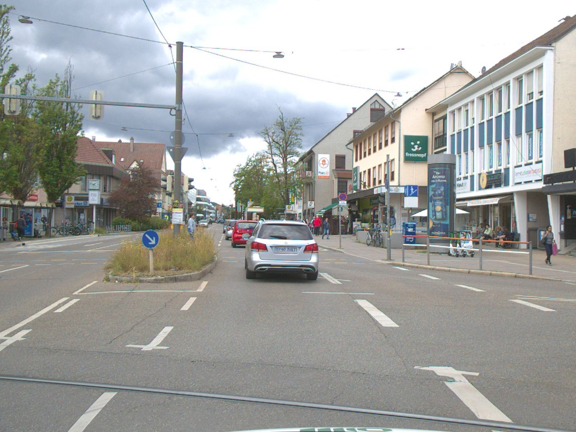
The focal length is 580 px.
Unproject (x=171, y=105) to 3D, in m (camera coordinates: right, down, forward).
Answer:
(-4.41, -4.01, 22.27)

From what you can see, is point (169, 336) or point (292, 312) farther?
point (292, 312)

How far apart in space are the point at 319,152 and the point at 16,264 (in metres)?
57.9

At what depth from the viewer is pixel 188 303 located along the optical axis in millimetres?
10031

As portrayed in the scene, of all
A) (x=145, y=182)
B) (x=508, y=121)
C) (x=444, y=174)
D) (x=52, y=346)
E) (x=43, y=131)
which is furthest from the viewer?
(x=145, y=182)

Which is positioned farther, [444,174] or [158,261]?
[444,174]

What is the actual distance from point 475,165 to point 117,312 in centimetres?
3273

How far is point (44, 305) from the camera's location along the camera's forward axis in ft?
32.3

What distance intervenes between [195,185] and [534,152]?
18.6 m

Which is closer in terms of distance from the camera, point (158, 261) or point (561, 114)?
point (158, 261)

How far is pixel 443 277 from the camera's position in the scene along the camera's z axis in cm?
1573

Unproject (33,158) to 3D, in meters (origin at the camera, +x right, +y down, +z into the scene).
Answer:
(-18.64, -4.04, 43.55)

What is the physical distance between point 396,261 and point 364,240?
16.8 m

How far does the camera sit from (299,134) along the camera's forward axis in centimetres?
7378

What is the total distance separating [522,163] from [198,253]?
22.0 metres

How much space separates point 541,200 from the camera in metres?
32.8

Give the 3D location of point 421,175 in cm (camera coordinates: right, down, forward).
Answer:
(1063, -312, 4606)

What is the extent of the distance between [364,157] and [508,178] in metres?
26.2

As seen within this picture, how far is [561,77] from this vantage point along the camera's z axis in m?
29.2

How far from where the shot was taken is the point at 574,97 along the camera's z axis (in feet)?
96.0

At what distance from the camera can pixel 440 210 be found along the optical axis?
28.9 metres

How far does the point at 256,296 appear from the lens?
36.7 feet

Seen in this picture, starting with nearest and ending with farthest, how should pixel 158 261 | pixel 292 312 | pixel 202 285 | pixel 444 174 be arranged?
pixel 292 312
pixel 202 285
pixel 158 261
pixel 444 174
